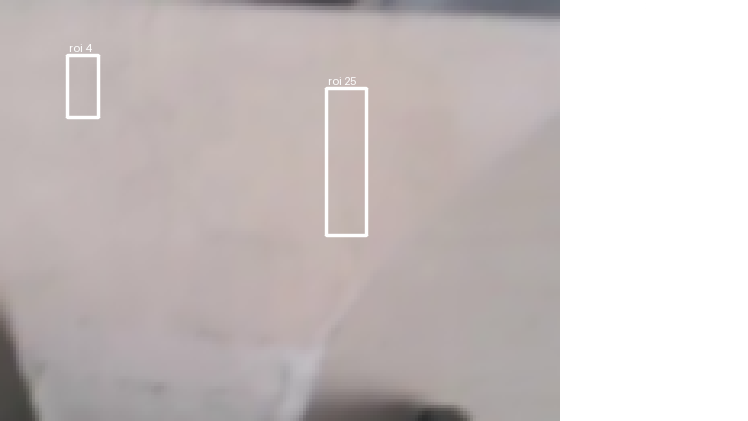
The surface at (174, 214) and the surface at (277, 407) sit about 24 mm from each other.
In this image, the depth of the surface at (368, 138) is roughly 106 mm.
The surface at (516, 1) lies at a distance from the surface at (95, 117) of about 42 mm.
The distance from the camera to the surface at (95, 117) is 104 mm.
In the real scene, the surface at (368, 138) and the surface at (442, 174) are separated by 8 mm, point to point.
